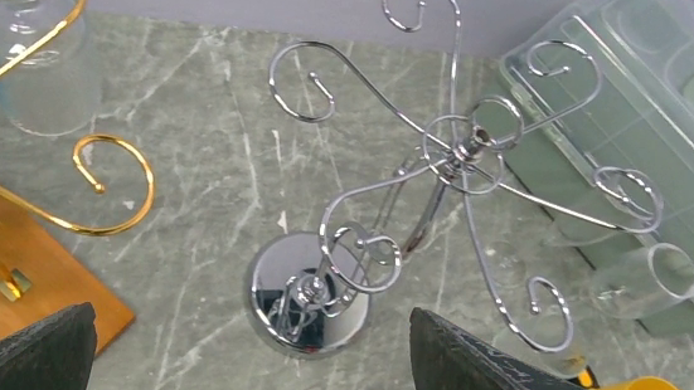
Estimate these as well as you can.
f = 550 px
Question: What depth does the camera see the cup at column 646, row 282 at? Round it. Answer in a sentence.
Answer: The scene depth at the cup at column 646, row 282 is 0.53 m.

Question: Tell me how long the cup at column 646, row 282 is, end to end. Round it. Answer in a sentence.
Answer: Based on the photo, the length of the cup at column 646, row 282 is estimated at 0.12 m.

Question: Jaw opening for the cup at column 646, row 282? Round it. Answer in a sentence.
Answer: The cup at column 646, row 282 is roughly 0.07 m across.

